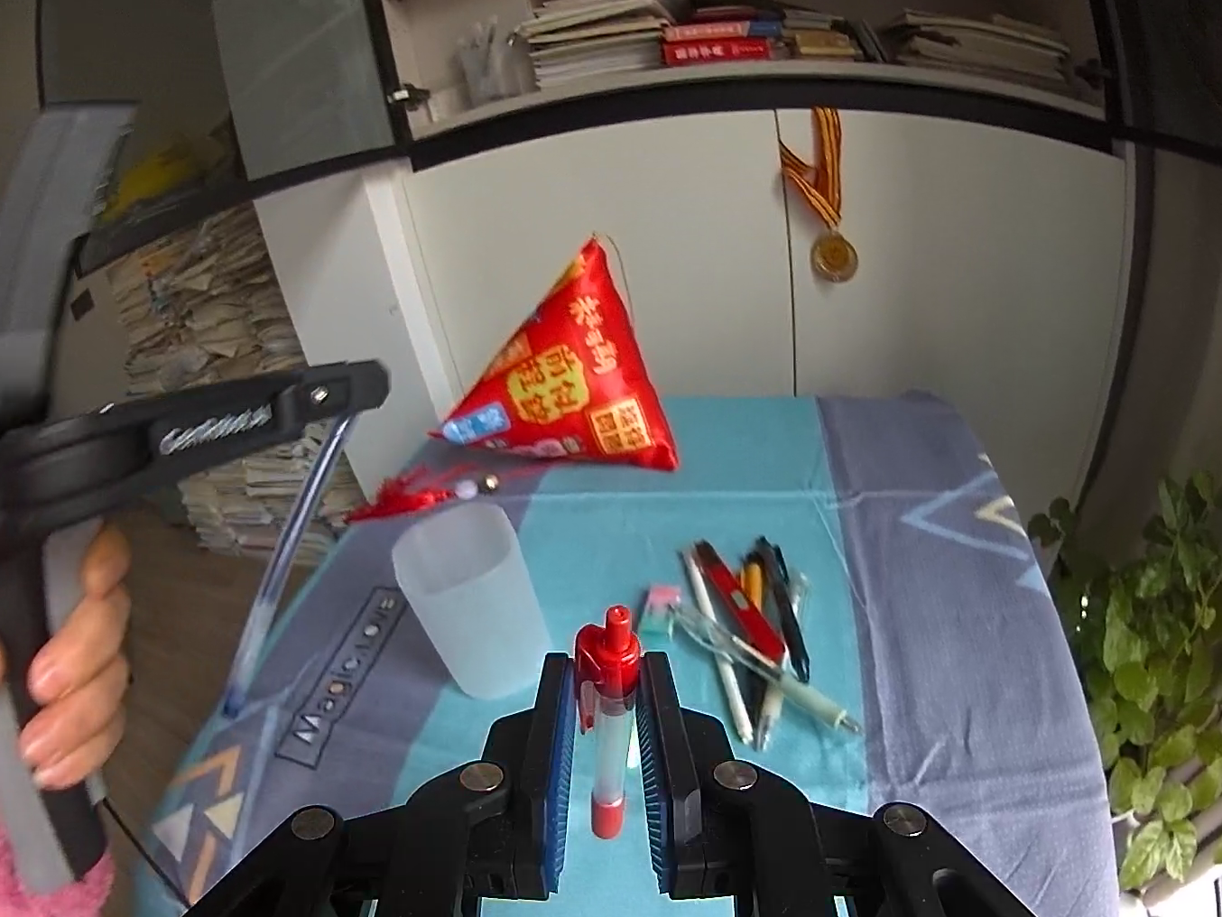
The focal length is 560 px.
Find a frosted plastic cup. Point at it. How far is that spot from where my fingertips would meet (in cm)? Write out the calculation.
Where the fingertips would meet: pixel (607, 678), depth ≈ 12.9 cm
Frosted plastic cup: pixel (467, 598), depth ≈ 26.8 cm
Ahead = object depth − fingertip depth = 26.8 − 12.9 = 13.9 cm
Right of the fingertips ≈ -6.8 cm
Down from the fingertips ≈ 0.0 cm
Straight-line distance = √(ahead² + right² + down²) = √(13.9² + (-6.8)² + 0.0²) = 15.5 cm
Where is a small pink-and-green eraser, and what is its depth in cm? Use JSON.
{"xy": [661, 606], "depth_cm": 34.2}
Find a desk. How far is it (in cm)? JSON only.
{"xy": [923, 629], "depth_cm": 29.8}
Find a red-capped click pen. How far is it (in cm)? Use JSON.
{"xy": [608, 719], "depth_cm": 12.3}
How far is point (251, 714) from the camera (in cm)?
32.3
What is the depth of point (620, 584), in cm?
37.9
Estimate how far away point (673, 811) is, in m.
0.072
